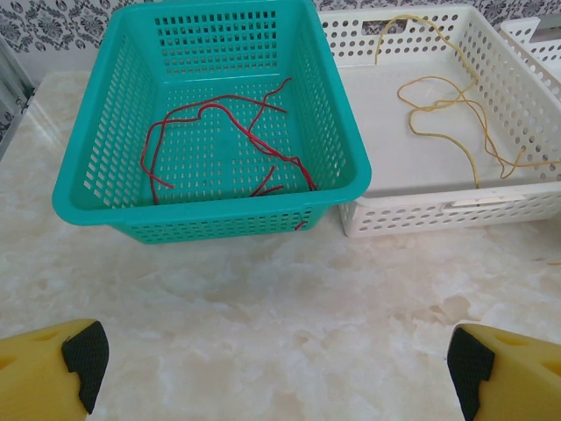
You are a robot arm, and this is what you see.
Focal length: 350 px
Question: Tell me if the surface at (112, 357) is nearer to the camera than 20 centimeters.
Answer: No.

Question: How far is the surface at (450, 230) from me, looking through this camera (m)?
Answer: Approx. 0.376 meters.

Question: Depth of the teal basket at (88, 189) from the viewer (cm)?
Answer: Approx. 30.2 centimeters.

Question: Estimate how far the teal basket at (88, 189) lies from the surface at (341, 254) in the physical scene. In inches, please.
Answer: Approx. 9.8 inches.

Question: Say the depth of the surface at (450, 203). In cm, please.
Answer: Approx. 30.1 centimeters.

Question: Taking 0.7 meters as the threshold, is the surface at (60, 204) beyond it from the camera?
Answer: No.

